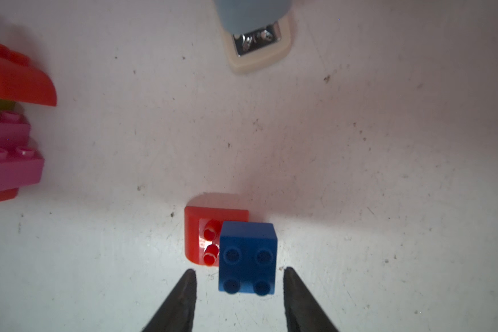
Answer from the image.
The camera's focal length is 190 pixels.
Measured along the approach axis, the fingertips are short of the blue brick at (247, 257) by 0.9 centimetres.
